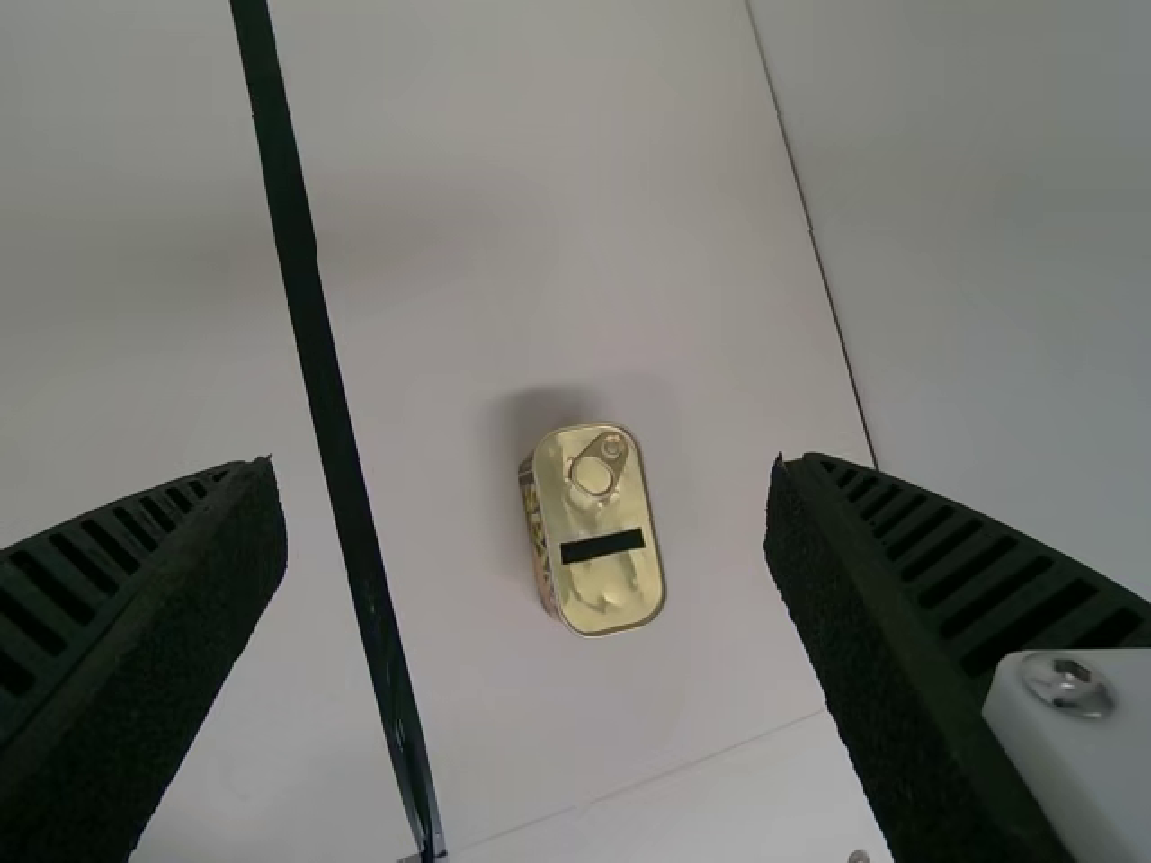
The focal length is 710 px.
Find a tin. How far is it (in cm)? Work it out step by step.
Pixel: (603, 585)
Endpoints: (570, 427), (610, 633)
Size in the image = sqrt((610 - 570)^2 + (633 - 427)^2) = 210 px
Actual size ≈ 10.1 cm
Distance from the camera = focal length * actual size / size in the image = 710 * 10.1 / 210 = 34.1 cm
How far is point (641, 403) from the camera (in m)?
0.41
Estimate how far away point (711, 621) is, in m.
0.40
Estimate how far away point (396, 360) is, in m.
0.38
